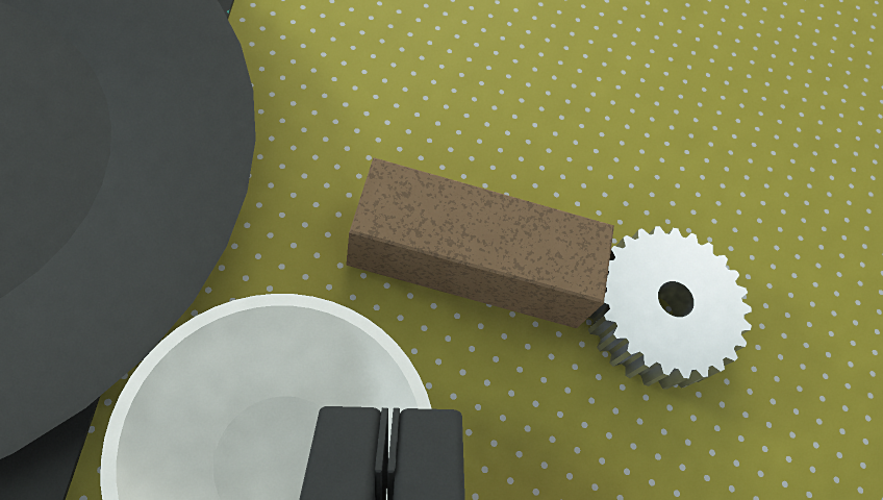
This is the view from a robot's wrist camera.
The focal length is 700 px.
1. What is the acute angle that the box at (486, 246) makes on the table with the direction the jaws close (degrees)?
12 degrees
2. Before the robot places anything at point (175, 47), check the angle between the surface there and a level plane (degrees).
13 degrees
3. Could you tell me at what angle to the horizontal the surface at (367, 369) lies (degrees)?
58 degrees
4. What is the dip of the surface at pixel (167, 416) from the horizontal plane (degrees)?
56 degrees
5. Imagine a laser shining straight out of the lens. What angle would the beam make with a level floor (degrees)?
64 degrees
